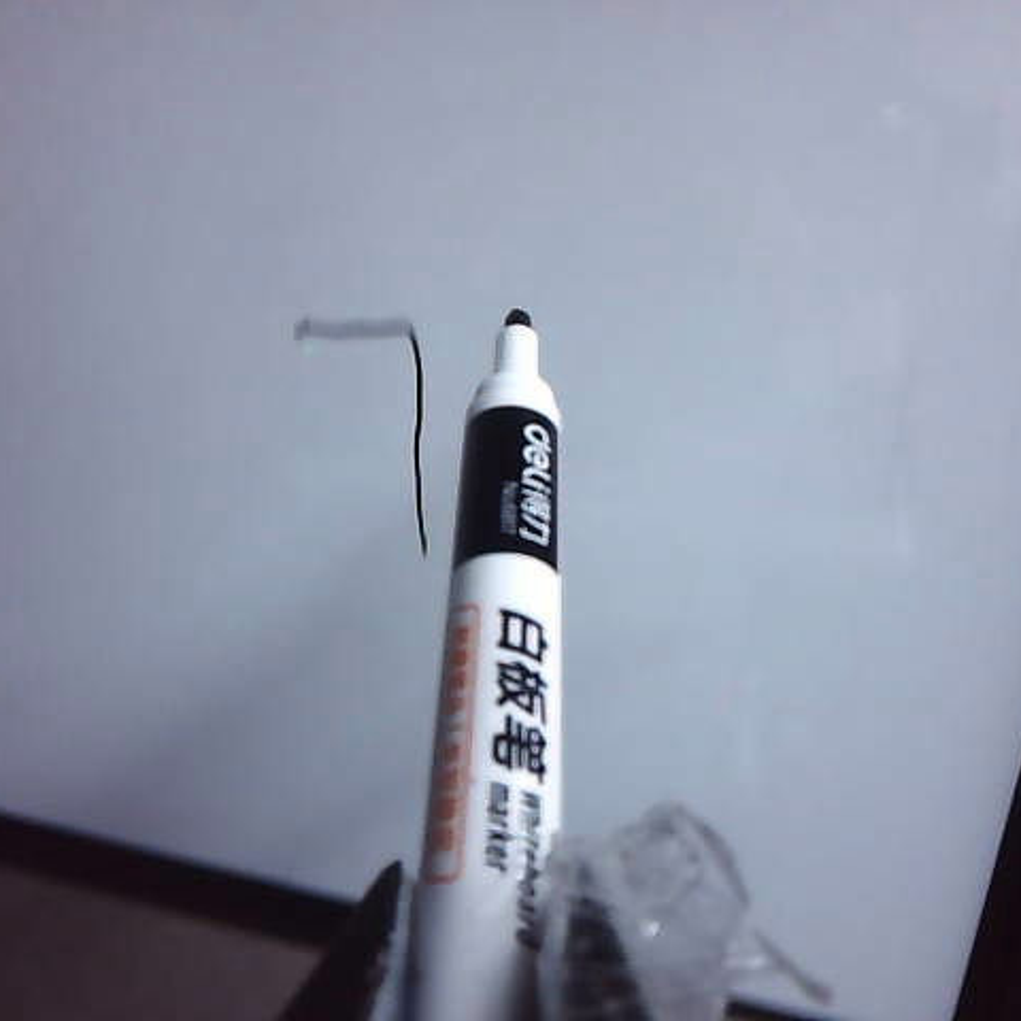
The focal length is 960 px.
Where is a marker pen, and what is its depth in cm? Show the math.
Position in the image: (494, 662)
Opposite edges: (441, 662), (560, 676)
Size in the image = √((560 − 441)² + (676 − 662)²) = 120 px
Actual size ≈ 1.4 cm
Depth = focal length × actual size ÷ size in the image = 960 × 1.4 ÷ 120 = 11.2 cm
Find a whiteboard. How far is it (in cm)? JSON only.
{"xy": [802, 426], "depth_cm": 40.8}
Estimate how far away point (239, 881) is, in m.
0.59
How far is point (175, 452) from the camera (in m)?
0.49
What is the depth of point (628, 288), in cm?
40.6
